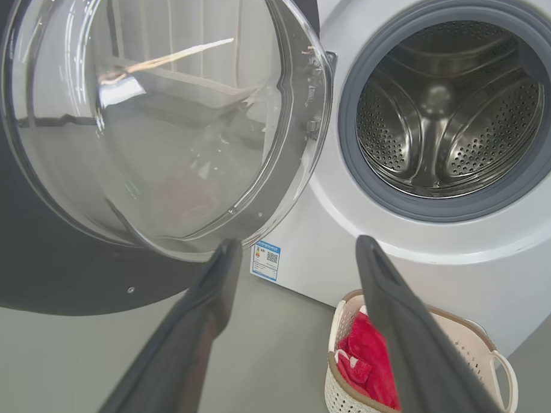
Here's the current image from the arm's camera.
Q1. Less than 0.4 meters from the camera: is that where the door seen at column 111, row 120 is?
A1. Yes

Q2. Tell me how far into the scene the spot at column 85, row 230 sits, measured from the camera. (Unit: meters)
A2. Approximately 0.270 meters

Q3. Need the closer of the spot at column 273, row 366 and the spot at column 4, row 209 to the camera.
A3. The spot at column 4, row 209

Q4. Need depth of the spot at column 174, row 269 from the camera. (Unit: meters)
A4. Approximately 0.377 meters

